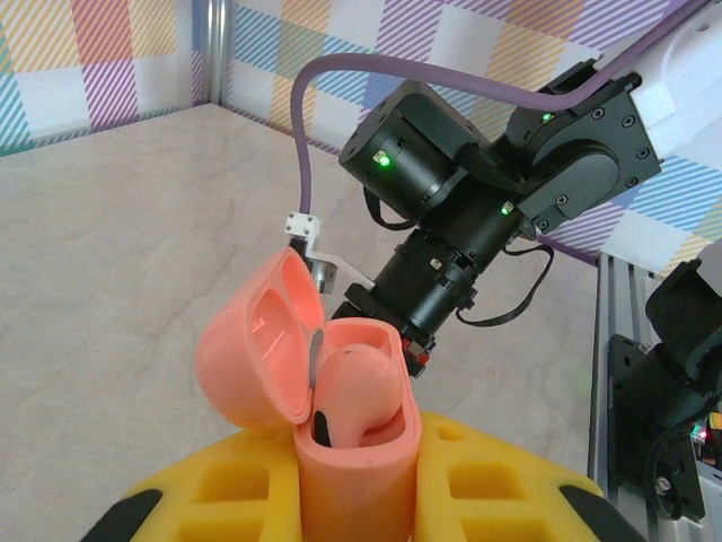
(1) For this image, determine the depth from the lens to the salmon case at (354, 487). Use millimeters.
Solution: 66 millimeters
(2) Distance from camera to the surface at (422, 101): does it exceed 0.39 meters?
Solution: No
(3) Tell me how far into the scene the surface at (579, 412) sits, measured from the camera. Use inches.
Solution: 15.9 inches
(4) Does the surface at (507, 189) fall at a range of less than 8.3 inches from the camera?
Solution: No
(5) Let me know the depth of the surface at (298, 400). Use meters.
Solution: 0.073 meters
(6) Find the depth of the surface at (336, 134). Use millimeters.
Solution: 790 millimeters
